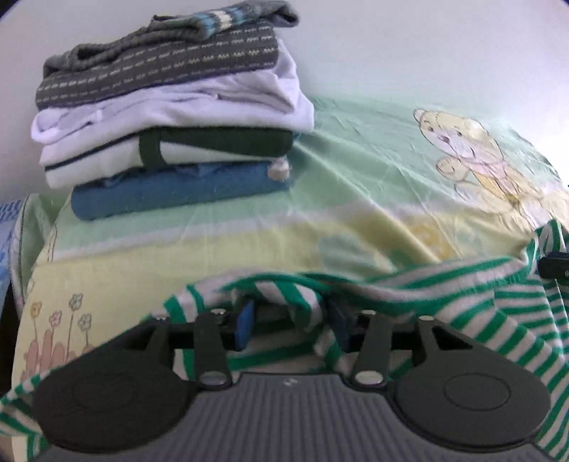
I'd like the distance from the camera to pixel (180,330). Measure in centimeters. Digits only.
8.5

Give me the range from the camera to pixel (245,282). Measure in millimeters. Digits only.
139

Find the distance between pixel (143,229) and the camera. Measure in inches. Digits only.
8.3

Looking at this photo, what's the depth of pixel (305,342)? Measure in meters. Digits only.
0.155

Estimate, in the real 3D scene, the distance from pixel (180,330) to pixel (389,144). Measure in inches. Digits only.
11.8

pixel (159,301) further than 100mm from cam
yes

